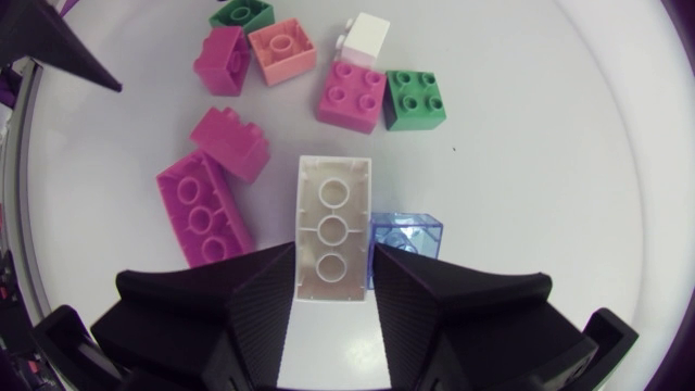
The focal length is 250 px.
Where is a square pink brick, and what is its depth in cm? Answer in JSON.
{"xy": [355, 85], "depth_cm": 12.4}
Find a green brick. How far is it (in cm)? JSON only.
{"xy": [247, 14], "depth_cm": 12.3}
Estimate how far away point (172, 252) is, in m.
0.117
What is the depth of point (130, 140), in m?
0.124
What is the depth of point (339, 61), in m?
0.124
